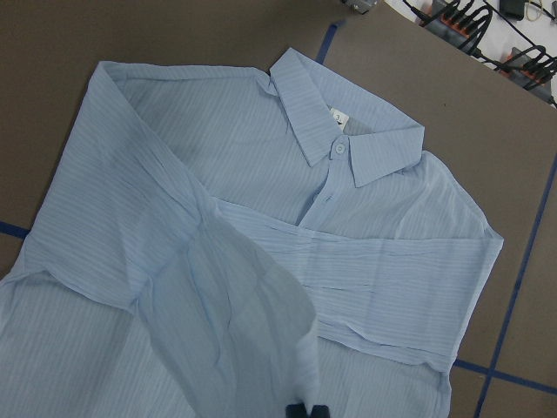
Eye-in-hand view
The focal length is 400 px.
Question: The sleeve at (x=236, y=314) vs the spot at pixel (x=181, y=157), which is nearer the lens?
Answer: The sleeve at (x=236, y=314)

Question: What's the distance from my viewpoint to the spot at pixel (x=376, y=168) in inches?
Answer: 19.7 inches

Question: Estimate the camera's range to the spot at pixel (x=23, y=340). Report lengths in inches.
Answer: 15.4 inches

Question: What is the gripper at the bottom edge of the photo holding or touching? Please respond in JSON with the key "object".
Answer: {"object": "fabric"}

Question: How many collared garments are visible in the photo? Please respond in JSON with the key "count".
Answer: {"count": 1}

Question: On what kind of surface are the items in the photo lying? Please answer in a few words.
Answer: A brown surface with dark blue lines

